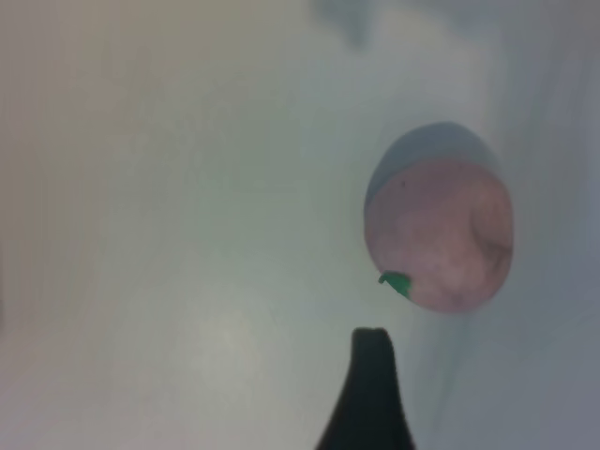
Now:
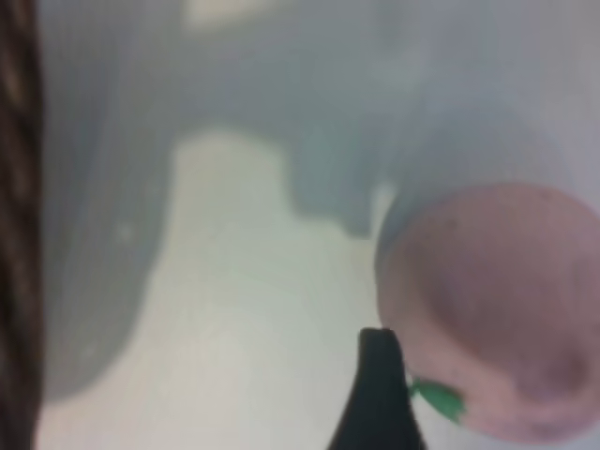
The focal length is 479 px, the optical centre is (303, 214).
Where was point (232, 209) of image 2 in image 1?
[282, 188]
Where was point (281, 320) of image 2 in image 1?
[313, 261]
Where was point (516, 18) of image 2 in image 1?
[468, 67]
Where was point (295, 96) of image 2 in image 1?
[325, 116]
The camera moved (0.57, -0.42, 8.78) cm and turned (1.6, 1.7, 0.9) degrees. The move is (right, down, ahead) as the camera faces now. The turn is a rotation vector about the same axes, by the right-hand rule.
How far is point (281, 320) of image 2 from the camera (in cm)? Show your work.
Match in image 1: (313, 261)
Lens distortion: small
With the camera's turn undone = (313, 261) rotated by (-1.6, -1.7, -0.9) degrees = (300, 274)
Shift in y = 274 - 320 = -46 px
Pixels from centre = 274 - 214 = 60 px
Depth = (focal length * move down - pixels from centre * move ahead) / shift = (479 * (-0.42) - 60 * 8.78) / (-46) = (-201.18 - 526.8) / (-46) = -727.98 / (-46) = 15.8 cm
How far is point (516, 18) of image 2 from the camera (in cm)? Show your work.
Match in image 1: (468, 67)
Lens distortion: small
With the camera's turn undone = (468, 67) rotated by (-1.6, -1.7, -0.9) degrees = (449, 80)
Shift in x = 449 - 516 = -67 px
Pixels from centre = 449 - 303 = 146 px
Depth = (focal length * move right - pixels from centre * move ahead) / shift = (479 * 0.57 - 146 * 8.78) / (-67) = (273.03 - 1281.88) / (-67) = -1008.85 / (-67) = 15.1 cm
